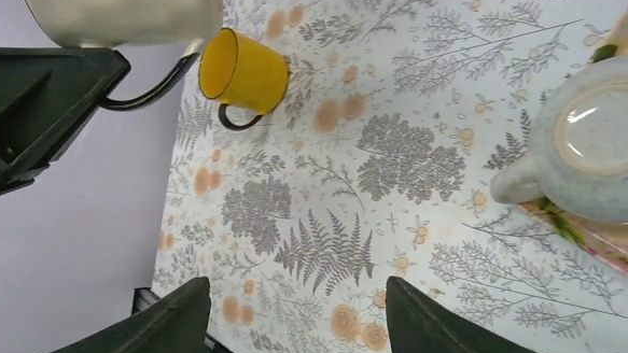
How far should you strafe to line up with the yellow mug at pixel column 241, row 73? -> 70 mm to the left
